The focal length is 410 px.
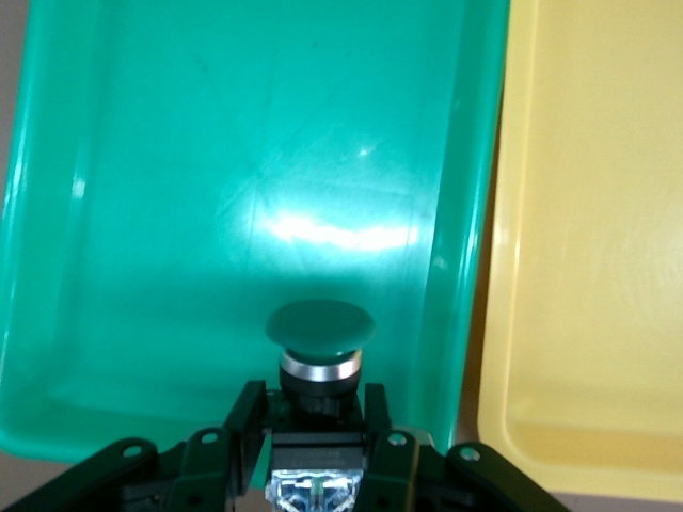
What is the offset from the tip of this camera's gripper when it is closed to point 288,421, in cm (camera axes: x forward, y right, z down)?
(-2.0, -0.9, -0.2)

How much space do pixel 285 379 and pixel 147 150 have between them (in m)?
0.168

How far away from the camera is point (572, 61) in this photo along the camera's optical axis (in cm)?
24.0

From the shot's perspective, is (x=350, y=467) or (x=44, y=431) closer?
(x=350, y=467)

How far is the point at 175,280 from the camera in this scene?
0.238 metres

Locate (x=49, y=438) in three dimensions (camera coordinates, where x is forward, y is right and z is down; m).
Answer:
(0.216, -0.155, 0.096)

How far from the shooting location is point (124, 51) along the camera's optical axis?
0.239 meters

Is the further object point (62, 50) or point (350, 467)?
point (62, 50)

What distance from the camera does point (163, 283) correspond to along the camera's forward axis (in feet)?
0.779

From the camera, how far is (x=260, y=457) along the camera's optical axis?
0.634 feet

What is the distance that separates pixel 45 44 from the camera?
0.216 meters

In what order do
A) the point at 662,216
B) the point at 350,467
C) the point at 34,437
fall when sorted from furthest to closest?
the point at 662,216 > the point at 34,437 > the point at 350,467

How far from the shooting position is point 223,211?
0.238 m

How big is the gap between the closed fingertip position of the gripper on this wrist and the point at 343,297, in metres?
0.084

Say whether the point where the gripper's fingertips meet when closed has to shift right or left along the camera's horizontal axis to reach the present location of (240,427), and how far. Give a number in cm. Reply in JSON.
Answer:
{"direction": "left", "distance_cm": 2.1}

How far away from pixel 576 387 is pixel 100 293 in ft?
0.926

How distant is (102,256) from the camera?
0.778ft

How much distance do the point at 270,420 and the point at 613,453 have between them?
0.199 m

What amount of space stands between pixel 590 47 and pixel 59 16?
29.8 cm

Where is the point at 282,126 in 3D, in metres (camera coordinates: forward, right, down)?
(0.239, -0.036, -0.076)

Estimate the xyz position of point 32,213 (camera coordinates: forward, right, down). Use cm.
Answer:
(21.9, -16.7, -2.4)

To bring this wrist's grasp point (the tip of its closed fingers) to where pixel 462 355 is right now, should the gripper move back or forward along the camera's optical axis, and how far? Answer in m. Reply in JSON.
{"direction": "forward", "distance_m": 0.051}

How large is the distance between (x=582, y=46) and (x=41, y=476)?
40.2 centimetres

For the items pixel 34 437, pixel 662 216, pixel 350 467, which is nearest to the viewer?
pixel 350 467

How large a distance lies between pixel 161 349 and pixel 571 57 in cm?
29.3

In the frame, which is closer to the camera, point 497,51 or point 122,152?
point 497,51

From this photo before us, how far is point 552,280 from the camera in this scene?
0.239 m
